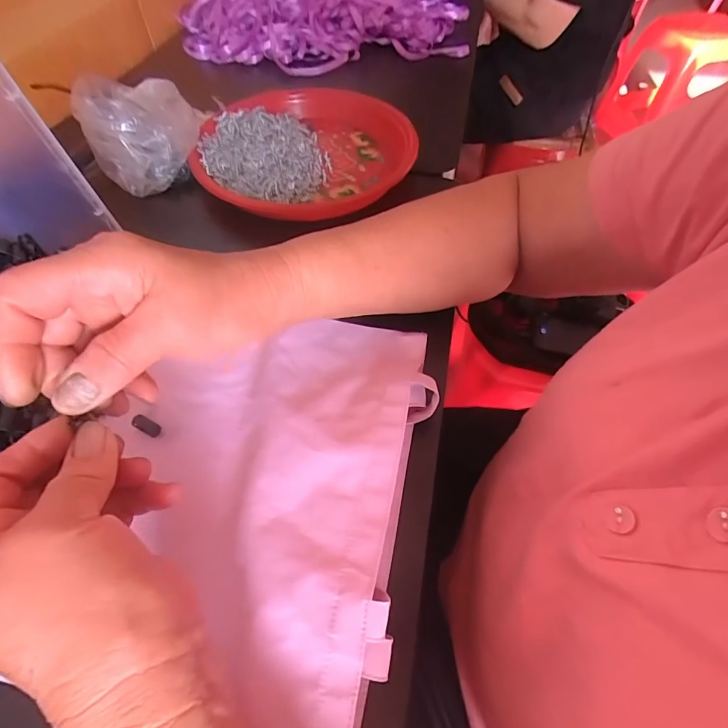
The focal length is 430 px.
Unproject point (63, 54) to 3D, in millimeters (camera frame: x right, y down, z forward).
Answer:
(-407, -419, 580)

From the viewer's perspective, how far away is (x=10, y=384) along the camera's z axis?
18.3cm

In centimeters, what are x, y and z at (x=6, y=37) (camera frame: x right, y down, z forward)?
(-44.6, -40.7, 53.4)

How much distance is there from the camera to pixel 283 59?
639 millimetres

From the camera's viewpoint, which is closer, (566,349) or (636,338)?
(636,338)

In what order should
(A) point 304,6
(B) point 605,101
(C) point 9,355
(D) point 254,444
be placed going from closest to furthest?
(C) point 9,355
(D) point 254,444
(A) point 304,6
(B) point 605,101

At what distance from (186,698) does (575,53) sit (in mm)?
1197

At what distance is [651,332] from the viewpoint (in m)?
0.218

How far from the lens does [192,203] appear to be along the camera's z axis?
1.493 feet

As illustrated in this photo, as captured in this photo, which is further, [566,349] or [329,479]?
[566,349]

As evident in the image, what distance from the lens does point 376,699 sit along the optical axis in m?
0.211

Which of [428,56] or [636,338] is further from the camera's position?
[428,56]

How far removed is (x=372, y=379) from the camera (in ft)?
0.984

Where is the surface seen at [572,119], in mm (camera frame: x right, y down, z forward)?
(520, -610, 1070)

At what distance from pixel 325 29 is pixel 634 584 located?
2.574ft

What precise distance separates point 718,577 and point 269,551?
0.637 ft

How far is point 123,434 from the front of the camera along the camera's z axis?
0.286 meters

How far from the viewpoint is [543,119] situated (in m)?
1.035

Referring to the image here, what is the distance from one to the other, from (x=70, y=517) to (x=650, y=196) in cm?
30.4

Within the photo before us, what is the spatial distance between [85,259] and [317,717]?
0.223 m

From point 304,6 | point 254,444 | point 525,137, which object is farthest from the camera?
point 525,137

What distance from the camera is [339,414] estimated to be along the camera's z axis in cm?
27.7

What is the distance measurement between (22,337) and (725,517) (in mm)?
293
